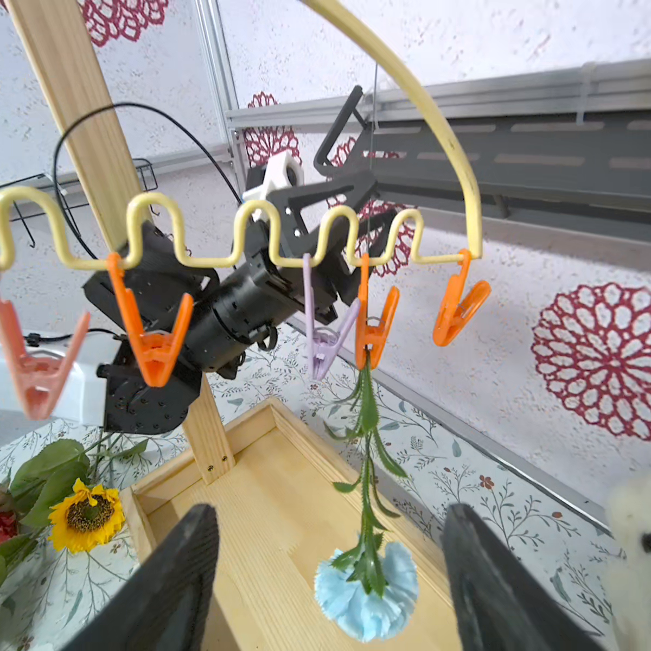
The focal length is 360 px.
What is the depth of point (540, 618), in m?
0.06
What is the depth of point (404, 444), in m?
0.54
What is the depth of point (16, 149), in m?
0.60
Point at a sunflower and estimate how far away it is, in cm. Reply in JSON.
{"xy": [86, 518], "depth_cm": 47.2}
